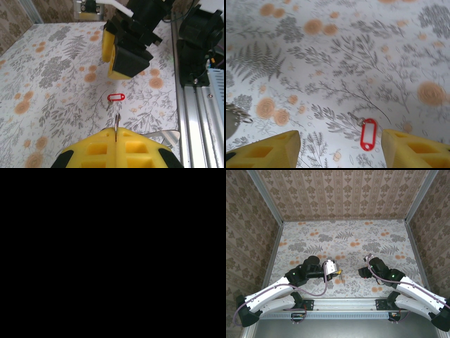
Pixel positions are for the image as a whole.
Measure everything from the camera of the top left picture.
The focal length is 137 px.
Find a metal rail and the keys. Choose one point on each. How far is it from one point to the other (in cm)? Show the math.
Metal rail: at (196, 112), depth ≈ 32.2 cm
Keys: at (115, 97), depth ≈ 37.6 cm
Gap in the image plane ≈ 19.3 cm
Depth gap = 37.6 - 32.2 = 5.4 cm
Straight-line distance = sqrt(gap in the image plane^2 + depth gap^2) = sqrt(19.3^2 + 5.4^2) = 20.0 cm
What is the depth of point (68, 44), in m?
0.57
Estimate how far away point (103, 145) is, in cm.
7.2
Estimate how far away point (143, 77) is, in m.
0.41
